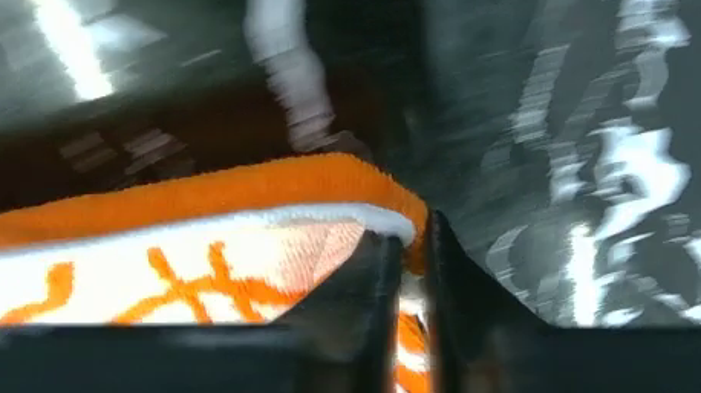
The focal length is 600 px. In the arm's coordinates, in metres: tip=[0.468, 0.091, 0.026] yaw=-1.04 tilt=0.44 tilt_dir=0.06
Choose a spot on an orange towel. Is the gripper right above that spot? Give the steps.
Orange towel: at (152, 262)
Where the gripper would land: (398, 188)
Gap right in the image ~ -0.060 m
Gap up in the image ~ 0.000 m
Image right, in the arm's axes = (cos(yaw), sin(yaw)) = (cos(-1.04), sin(-1.04)) = (0.506, -0.862)
Image up, in the arm's axes = (-sin(yaw), cos(yaw)) = (0.862, 0.506)
Move = gap right * image right + gap up * image up = -0.060 * (0.506, -0.862) + 0.000 * (0.862, 0.506) = (-0.030, 0.052) m
Target = tip + move = (0.468, 0.091) + (-0.030, 0.052) = (0.438, 0.143) m
Distance to move = sqrt((-0.030)**2 + 0.052**2) = 0.060 m
Lined up (within 0.02 m)? 0.060 >= 0.02, so no
